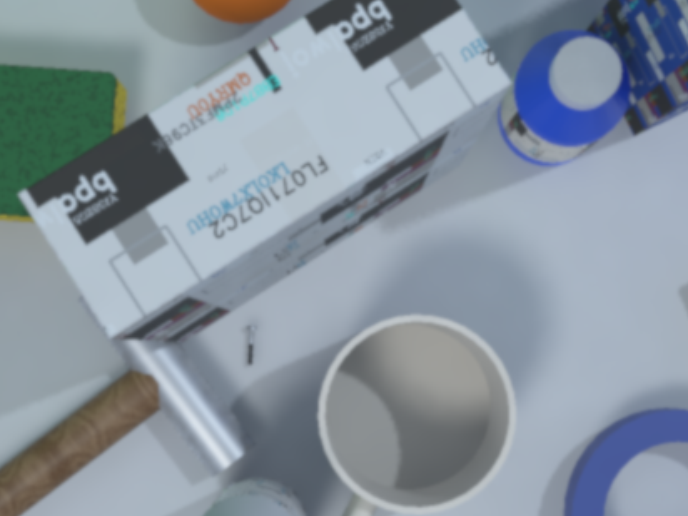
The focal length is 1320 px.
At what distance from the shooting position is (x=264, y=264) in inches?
21.56

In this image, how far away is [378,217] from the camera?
0.68 m

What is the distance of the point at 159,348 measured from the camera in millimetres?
652

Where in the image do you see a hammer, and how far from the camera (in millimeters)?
(12,496), 647 millimeters

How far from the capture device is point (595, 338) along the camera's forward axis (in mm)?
678

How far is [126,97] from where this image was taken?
0.68 metres

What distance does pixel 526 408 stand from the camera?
26.58 inches
